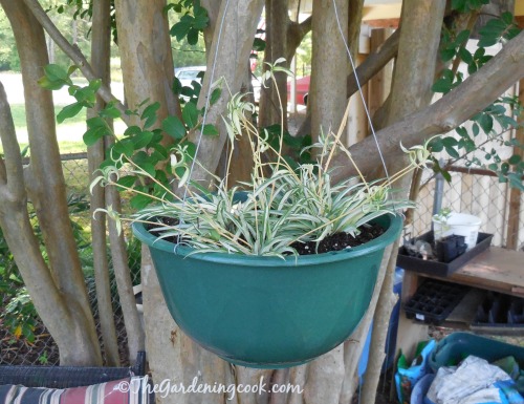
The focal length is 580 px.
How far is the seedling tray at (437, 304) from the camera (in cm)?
264.3
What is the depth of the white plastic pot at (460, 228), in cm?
261.5
